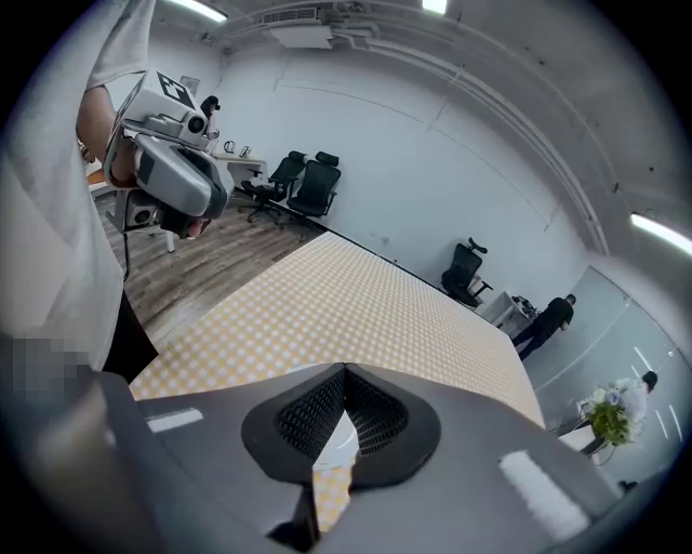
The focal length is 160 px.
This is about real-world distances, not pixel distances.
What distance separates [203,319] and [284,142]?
120.16 inches

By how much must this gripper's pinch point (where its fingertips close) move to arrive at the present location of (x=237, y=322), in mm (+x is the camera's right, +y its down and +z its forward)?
(-183, 26, 143)

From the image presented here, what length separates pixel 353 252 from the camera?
2.115ft

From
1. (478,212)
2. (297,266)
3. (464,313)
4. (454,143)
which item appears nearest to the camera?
(297,266)

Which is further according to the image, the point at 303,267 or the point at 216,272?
the point at 216,272

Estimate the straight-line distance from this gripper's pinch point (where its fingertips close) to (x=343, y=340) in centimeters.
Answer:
22.2

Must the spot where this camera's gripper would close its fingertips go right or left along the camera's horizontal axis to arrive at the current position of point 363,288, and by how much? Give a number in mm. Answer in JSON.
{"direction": "right", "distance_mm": 60}

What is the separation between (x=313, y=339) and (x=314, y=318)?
0.159ft

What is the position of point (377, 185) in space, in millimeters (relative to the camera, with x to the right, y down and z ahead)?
(452, -1319, 2130)

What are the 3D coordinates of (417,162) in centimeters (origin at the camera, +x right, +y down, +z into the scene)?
(96.7, -155.4, 183.4)

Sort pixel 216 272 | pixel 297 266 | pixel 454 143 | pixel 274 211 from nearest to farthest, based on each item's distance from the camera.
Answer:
pixel 297 266, pixel 216 272, pixel 454 143, pixel 274 211

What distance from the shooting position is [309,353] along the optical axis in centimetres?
26.8

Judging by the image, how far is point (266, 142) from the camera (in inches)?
85.15

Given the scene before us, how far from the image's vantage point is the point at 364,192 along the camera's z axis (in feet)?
7.303

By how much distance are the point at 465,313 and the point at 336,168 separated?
7.992 ft

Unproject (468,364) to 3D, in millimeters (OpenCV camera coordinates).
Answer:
(376, 265, 398)

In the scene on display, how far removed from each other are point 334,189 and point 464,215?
195.3 cm

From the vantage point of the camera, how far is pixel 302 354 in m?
0.260

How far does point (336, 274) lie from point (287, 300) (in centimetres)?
18.9

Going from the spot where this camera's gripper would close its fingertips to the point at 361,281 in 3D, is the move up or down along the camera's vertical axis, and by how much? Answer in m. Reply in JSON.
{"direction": "up", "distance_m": 0.041}

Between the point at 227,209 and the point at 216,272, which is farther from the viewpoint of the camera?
the point at 227,209

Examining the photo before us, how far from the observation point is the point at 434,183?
6.214ft

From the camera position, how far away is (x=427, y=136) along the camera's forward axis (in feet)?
5.345

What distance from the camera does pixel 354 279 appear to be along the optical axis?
502 mm

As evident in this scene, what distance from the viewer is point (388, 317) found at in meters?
0.428

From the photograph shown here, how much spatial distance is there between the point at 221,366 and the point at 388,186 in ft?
8.214

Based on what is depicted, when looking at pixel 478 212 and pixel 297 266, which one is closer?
pixel 297 266
